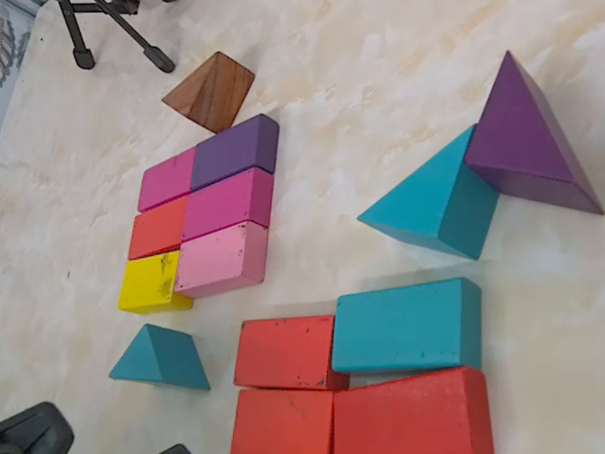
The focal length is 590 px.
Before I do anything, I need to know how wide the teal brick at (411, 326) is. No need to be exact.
around 0.03 m
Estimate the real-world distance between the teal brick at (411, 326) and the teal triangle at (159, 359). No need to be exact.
around 0.16 m
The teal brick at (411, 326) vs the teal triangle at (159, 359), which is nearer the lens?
the teal brick
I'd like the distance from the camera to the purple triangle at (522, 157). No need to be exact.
around 0.22 m
